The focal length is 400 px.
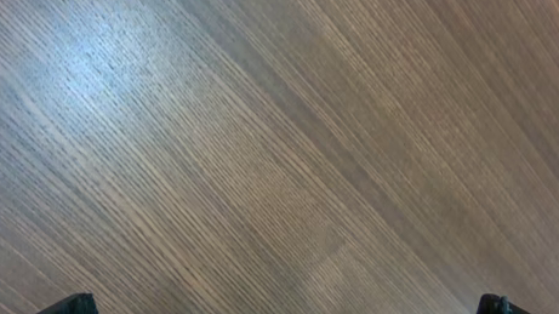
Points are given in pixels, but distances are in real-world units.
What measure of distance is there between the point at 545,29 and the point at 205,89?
0.294m

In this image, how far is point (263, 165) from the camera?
0.266 meters

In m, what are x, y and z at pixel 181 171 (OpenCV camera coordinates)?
(-0.062, 0.009, 0.252)

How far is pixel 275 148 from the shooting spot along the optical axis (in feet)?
0.882

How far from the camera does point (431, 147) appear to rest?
0.300 m

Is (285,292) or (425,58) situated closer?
(285,292)

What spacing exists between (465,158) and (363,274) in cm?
12.4

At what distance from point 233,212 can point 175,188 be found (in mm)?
40

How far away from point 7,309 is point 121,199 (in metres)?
0.087

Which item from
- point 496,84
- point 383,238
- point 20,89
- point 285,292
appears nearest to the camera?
point 20,89

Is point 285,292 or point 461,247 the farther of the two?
point 461,247

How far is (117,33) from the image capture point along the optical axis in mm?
247

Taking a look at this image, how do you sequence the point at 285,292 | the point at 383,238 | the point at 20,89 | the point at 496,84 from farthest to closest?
1. the point at 496,84
2. the point at 383,238
3. the point at 285,292
4. the point at 20,89

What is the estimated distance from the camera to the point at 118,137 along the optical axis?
0.798 ft

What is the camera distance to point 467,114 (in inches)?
12.24

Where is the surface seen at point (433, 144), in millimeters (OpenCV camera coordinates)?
(119, -9, 301)

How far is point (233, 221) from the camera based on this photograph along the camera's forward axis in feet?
0.850

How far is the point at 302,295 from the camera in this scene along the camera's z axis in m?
0.269

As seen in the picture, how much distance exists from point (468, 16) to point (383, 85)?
9.8 cm

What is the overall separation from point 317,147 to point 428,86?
104mm

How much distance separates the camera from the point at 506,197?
317mm

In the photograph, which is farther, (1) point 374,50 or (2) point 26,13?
(1) point 374,50

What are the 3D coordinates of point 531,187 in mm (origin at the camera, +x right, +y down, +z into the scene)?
(213, 26, 324)
